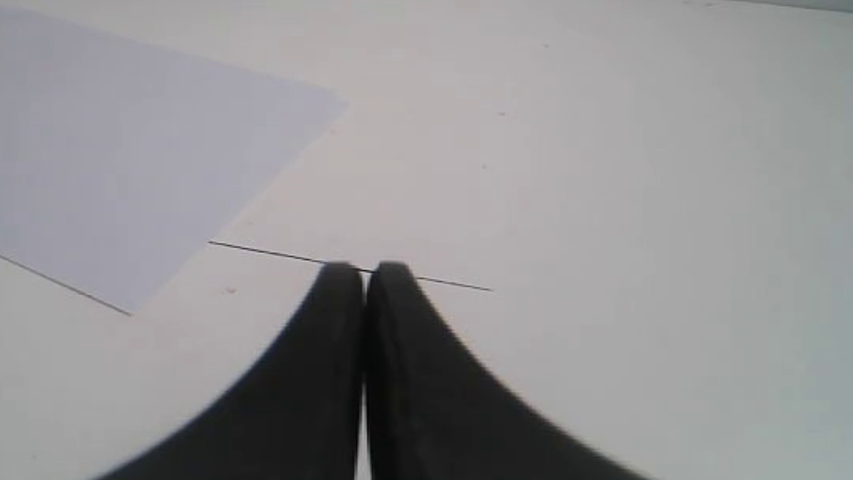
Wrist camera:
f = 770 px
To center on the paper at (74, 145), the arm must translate left.
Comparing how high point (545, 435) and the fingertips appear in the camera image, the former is lower.
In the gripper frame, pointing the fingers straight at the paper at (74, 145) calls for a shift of 6 inches to the left and 3 inches down.
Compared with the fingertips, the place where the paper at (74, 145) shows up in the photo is higher.
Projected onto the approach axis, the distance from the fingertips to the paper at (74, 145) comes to 13 inches.
